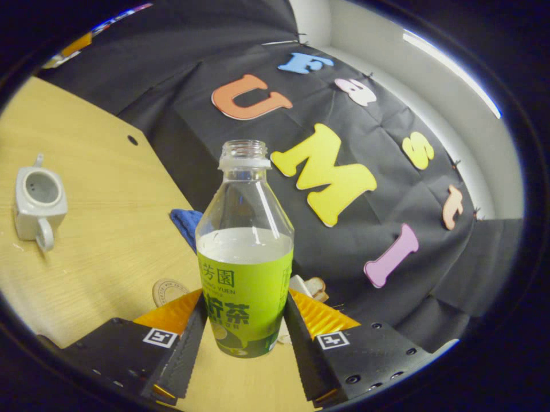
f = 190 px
Operator: What's the depth of the round coaster @ column 169, row 288 in this frame?
Robot: 25.0 cm
Operator: is the point at column 150, row 165 nearer to camera compared to the point at column 364, row 249
Robot: Yes
Operator: I'm trying to tell which is farther from the camera, the point at column 145, row 153 or the folded blue cloth @ column 184, row 221.
Robot: The point at column 145, row 153
Operator: how far away is the point at column 336, row 93 from the camera in this shot
Robot: 78.9 cm
Operator: From the camera's point of view, is the point at column 270, row 183 or the point at column 112, row 278 farther away?
Robot: The point at column 270, row 183
Operator: Range to the point at column 133, row 208?
Robot: 31.7 cm
